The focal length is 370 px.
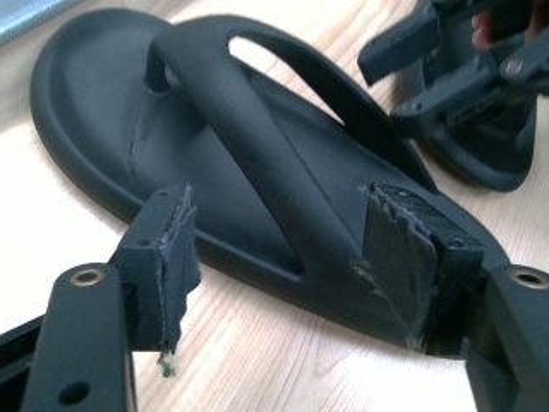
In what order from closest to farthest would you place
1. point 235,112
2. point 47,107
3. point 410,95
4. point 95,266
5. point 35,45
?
point 95,266, point 235,112, point 47,107, point 35,45, point 410,95

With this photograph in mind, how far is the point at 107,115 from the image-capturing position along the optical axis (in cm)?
17.6

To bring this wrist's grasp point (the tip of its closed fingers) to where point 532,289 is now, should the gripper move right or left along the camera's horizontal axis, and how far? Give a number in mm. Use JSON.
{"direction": "right", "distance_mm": 44}

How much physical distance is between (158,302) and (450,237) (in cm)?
6.0

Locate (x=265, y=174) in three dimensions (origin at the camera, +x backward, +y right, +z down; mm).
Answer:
(-148, -4, -13)

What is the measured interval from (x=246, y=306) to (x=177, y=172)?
74mm

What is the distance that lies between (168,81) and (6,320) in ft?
0.436

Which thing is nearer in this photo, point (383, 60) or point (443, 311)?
point (443, 311)

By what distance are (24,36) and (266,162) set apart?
16.0 centimetres

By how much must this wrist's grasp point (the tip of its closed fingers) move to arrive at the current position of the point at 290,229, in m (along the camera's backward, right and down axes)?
(-0.048, 0.006, 0.008)

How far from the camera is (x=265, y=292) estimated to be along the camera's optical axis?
0.190 meters

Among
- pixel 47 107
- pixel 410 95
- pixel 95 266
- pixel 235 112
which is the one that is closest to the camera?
pixel 95 266

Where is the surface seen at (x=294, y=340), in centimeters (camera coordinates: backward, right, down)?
(-18.6, 0.9, 6.7)

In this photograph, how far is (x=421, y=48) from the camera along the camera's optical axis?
0.632ft

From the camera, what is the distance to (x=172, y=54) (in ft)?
0.522

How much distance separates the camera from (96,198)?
17.0cm

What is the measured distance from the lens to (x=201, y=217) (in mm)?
173

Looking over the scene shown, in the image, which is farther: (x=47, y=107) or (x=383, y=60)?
(x=383, y=60)

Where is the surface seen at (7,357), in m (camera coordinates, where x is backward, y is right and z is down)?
(-0.062, -0.047, 0.027)

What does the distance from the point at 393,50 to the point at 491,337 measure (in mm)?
160

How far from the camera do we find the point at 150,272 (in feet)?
0.233

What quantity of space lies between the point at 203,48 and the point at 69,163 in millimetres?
81

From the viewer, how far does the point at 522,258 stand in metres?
0.264

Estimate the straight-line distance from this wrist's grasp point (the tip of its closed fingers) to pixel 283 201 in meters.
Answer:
0.040

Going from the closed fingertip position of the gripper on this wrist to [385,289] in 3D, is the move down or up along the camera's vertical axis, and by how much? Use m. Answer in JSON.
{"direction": "down", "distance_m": 0.020}

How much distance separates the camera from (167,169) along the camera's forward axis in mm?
176

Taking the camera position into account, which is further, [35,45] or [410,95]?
[410,95]
